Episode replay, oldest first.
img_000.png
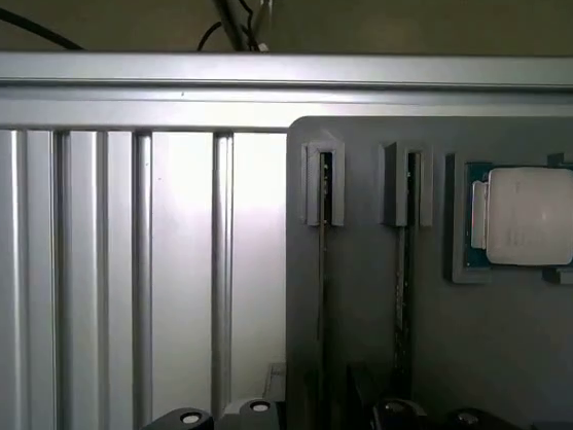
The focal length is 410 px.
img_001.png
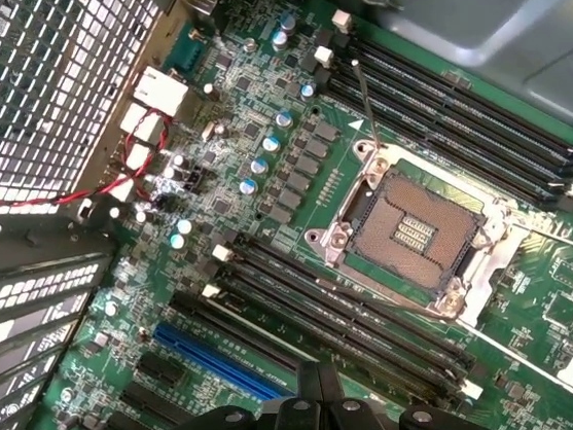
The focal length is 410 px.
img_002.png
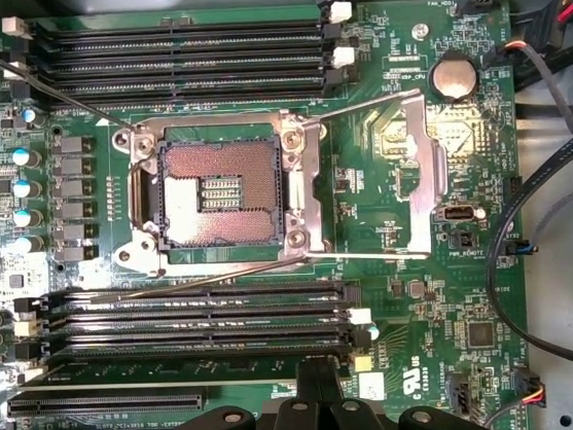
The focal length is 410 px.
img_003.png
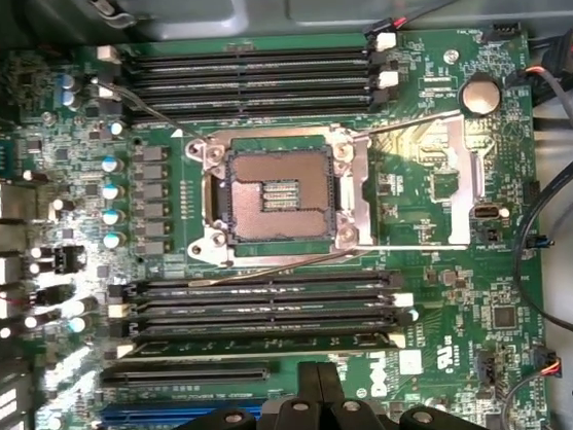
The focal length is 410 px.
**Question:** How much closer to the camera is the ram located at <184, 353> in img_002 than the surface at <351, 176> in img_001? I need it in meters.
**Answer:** 0.033 m.

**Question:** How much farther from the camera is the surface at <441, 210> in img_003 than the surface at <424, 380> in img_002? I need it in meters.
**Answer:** 0.035 m.

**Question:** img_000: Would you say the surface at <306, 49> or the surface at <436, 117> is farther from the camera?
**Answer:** The surface at <306, 49>.

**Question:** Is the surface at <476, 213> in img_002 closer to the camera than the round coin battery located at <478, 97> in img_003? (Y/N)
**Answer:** Y.

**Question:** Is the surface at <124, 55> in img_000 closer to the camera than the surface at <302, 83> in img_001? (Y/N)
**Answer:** Y.

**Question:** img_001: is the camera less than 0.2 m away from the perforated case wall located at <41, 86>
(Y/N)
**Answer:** Y.

